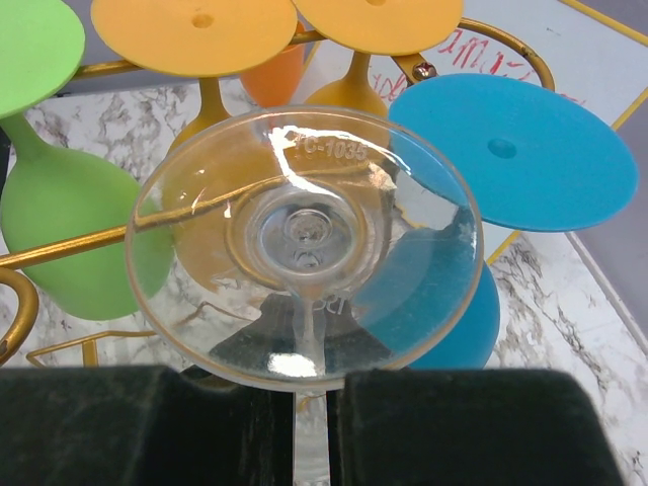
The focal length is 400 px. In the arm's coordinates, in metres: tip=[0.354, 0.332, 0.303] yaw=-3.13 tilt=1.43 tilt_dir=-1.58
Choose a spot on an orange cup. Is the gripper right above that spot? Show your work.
Orange cup: pixel (270, 83)
Where the gripper would land: (311, 297)
Error right in the picture ≈ -0.042 m
Error up in the picture ≈ 0.374 m
Picture right, in the arm's axes = (cos(yaw), sin(yaw)) = (cos(-3.13), sin(-3.13)) = (-1.000, -0.012)
Picture up, in the arm's axes = (-sin(yaw), cos(yaw)) = (0.012, -1.000)
Move = error right · picture right + error up · picture up = -0.042 · (-1.000, -0.012) + 0.374 · (0.012, -1.000) = (0.046, -0.373) m
Target = tip + move = (0.354, 0.332) + (0.046, -0.373) = (0.400, -0.041) m
Length of the move = √(0.046² + (-0.373)²) = 0.376 m
Lined up (within 0.02 m)? 0.376 ≥ 0.02, so no
